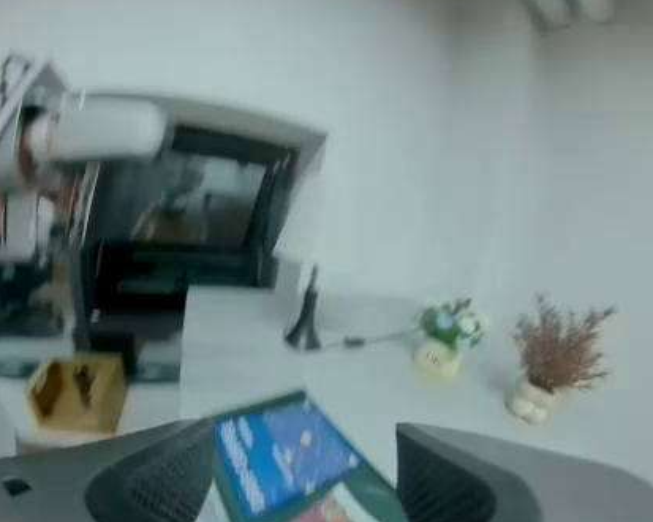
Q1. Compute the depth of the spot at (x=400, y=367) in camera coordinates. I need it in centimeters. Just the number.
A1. 52

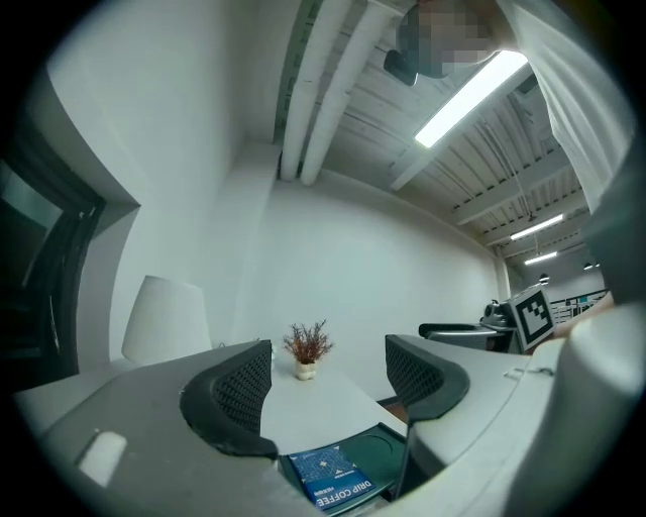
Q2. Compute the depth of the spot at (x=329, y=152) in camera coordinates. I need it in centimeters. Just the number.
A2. 159

